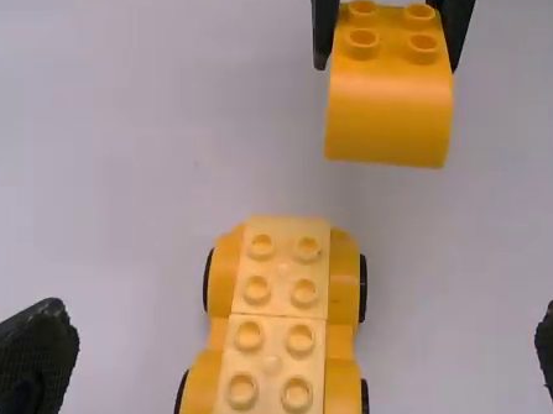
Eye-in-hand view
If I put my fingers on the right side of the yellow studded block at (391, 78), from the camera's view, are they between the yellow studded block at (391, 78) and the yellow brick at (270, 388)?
no

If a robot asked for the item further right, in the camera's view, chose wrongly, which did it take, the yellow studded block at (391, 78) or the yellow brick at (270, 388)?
the yellow brick

